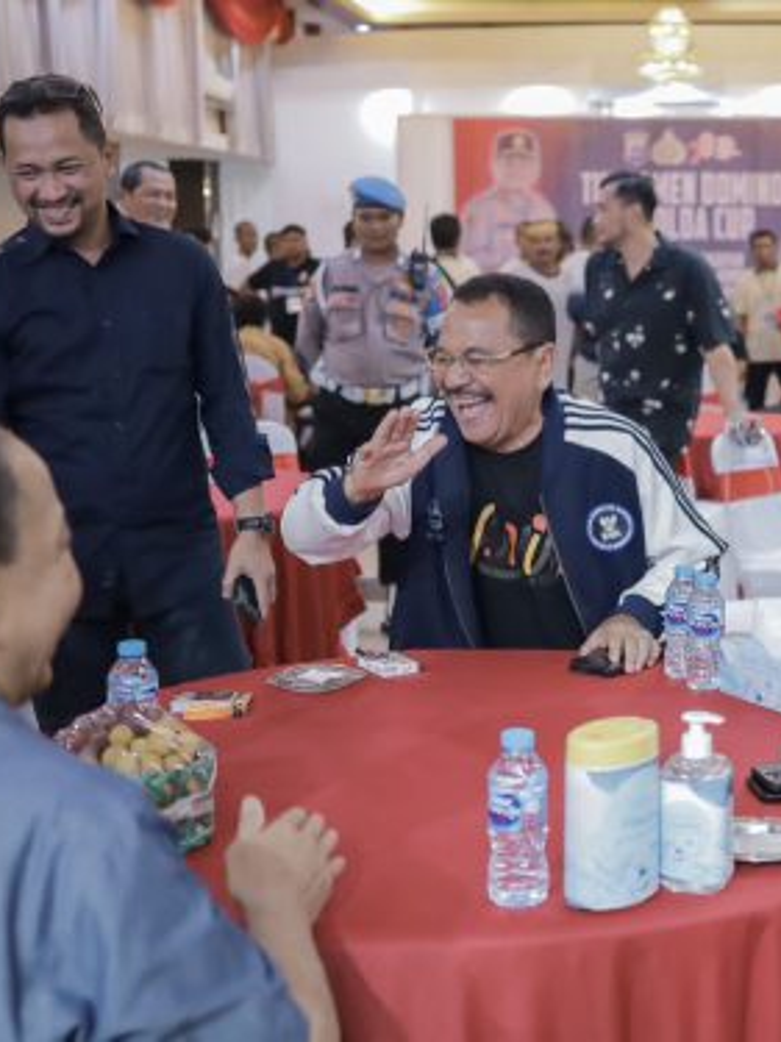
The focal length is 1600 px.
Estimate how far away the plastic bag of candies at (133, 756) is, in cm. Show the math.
Edge pixels: (75, 721), (212, 841)
Actual span ≈ 19.2 cm
Apparent span = √((212 - 75)² + (841 - 721)²) = 182 px
Distance = focal length · actual span / apparent span = 1600 · 19.2 / 182 = 168.8 cm
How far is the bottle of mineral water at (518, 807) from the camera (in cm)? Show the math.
Edge pixels: (519, 726), (518, 910)
Actual span ≈ 17.7 cm
Apparent span = √((519 - 518)² + (910 - 726)²) = 184 px
Distance = focal length · actual span / apparent span = 1600 · 17.7 / 184 = 153.9 cm
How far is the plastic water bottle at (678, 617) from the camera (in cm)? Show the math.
Edge pixels: (681, 565), (675, 681)
Actual span ≈ 17.8 cm
Apparent span = √((681 - 675)² + (681 - 565)²) = 116 px
Distance = focal length · actual span / apparent span = 1600 · 17.8 / 116 = 245.5 cm
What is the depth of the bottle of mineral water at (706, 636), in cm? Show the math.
Edge pixels: (705, 569), (705, 690)
Actual span ≈ 17.8 cm
Apparent span = 690 - 569 = 121 px
Distance = focal length · actual span / apparent span = 1600 · 17.8 / 121 = 235.4 cm
